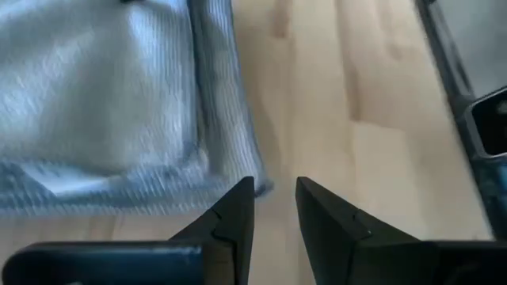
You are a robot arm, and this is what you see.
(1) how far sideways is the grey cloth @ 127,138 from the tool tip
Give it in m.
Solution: Left: 0.070m
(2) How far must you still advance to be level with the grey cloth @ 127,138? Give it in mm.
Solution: 16mm
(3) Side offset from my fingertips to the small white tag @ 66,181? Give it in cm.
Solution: Left: 8.9cm
